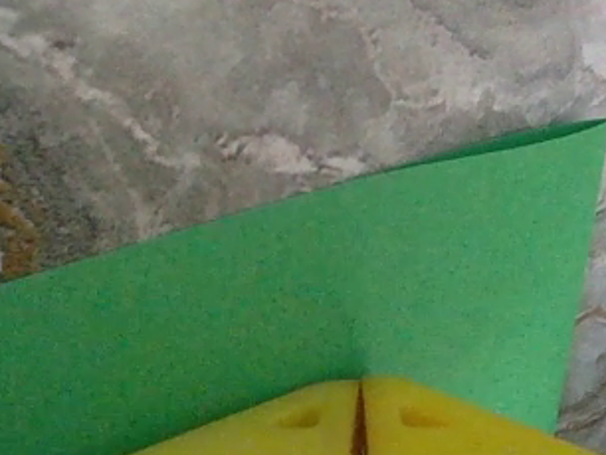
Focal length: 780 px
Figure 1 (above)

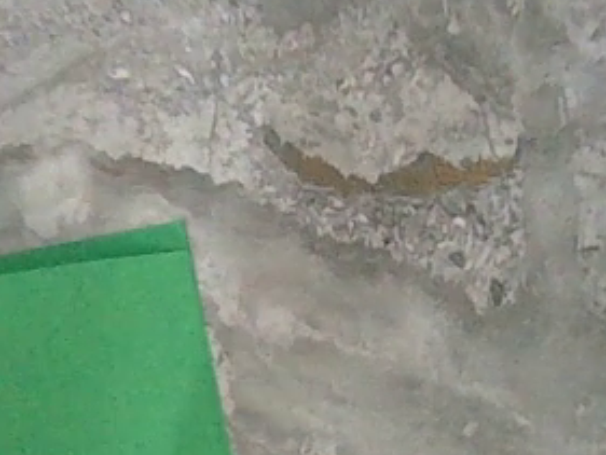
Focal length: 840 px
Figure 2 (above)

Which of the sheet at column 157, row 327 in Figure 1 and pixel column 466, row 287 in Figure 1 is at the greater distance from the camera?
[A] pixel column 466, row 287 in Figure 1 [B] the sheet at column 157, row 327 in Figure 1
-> A
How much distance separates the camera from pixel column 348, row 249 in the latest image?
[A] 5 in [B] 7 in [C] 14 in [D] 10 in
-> A
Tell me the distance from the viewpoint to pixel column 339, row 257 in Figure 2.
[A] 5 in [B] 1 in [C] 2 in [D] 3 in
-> A
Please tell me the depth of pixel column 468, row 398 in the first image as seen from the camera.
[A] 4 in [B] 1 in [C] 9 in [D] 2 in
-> A
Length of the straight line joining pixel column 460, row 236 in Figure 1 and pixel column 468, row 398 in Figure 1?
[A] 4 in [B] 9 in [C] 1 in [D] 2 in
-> C
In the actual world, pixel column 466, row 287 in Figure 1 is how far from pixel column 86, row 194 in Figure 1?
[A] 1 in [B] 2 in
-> B
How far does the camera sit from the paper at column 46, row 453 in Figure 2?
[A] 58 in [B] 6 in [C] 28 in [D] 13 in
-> B
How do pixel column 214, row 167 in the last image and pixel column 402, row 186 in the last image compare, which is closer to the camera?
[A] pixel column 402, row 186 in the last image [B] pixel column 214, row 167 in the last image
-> A
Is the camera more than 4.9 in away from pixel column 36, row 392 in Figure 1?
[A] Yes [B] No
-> B
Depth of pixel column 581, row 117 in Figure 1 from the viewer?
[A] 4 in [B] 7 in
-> A
